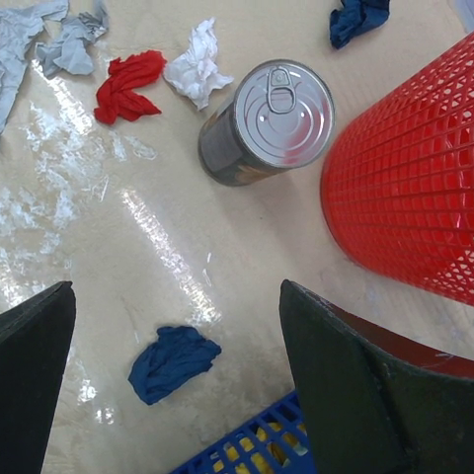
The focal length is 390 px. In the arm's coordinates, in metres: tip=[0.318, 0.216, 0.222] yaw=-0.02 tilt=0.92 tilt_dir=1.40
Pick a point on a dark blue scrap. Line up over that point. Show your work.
Dark blue scrap: pixel (183, 355)
Spot straight below the gripper: (133, 268)
Gap right in the picture ≈ 0.044 m
Gap up in the picture ≈ -0.076 m
Picture right, in the arm's axes = (cos(yaw), sin(yaw)) = (cos(-0.02), sin(-0.02)) = (1.000, -0.020)
Picture up, in the arm's axes = (-sin(yaw), cos(yaw)) = (0.020, 1.000)
Move = gap right · picture right + gap up · picture up = 0.044 · (1.000, -0.020) + (-0.076) · (0.020, 1.000) = (0.042, -0.077) m
Goal = tip + move = (0.318, 0.216) + (0.042, -0.077) = (0.360, 0.139) m
Distance to move = √(0.042² + (-0.077)²) = 0.088 m
Lined up before the move (within 0.02 m)? 0.088 ≥ 0.02, so no
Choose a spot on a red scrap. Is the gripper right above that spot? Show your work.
Red scrap: pixel (143, 68)
Spot straight below the gripper: (133, 268)
Gap right in the picture ≈ 0.006 m
Gap up in the picture ≈ 0.178 m
Picture right, in the arm's axes = (cos(yaw), sin(yaw)) = (cos(-0.02), sin(-0.02)) = (1.000, -0.020)
Picture up, in the arm's axes = (-sin(yaw), cos(yaw)) = (0.020, 1.000)
Move = gap right · picture right + gap up · picture up = 0.006 · (1.000, -0.020) + 0.178 · (0.020, 1.000) = (0.010, 0.178) m
Goal = tip + move = (0.318, 0.216) + (0.010, 0.178) = (0.328, 0.394) m
Distance to move = √(0.010² + 0.178²) = 0.178 m
Lined up (within 0.02 m)? 0.178 ≥ 0.02, so no
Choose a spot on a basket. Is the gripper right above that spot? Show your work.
Basket: pixel (270, 444)
Spot straight below the gripper: (133, 268)
Gap right in the picture ≈ 0.112 m
Gap up in the picture ≈ -0.149 m
Picture right, in the arm's axes = (cos(yaw), sin(yaw)) = (cos(-0.02), sin(-0.02)) = (1.000, -0.020)
Picture up, in the arm's axes = (-sin(yaw), cos(yaw)) = (0.020, 1.000)
Move = gap right · picture right + gap up · picture up = 0.112 · (1.000, -0.020) + (-0.149) · (0.020, 1.000) = (0.109, -0.151) m
Goal = tip + move = (0.318, 0.216) + (0.109, -0.151) = (0.427, 0.065) m
Distance to move = √(0.109² + (-0.151)²) = 0.186 m
Lined up (within 0.02 m)? 0.186 ≥ 0.02, so no
